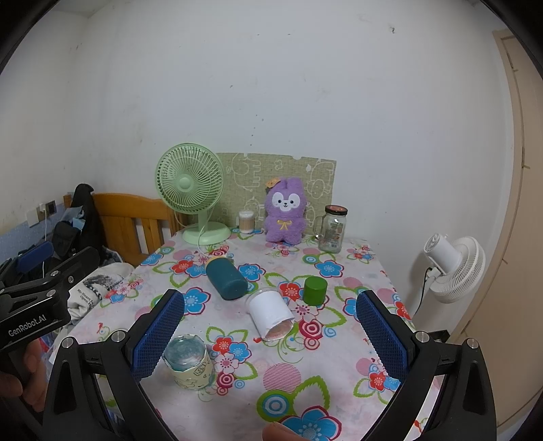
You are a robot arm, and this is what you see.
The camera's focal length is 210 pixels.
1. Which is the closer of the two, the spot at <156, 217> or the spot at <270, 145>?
the spot at <270, 145>
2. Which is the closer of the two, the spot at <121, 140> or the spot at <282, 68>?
the spot at <282, 68>
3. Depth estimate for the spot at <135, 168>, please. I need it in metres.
about 0.760 metres
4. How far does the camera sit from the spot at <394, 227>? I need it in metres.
about 0.738 metres
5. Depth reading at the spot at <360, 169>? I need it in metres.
about 0.679 metres
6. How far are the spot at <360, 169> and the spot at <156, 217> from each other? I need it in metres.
about 0.835 metres
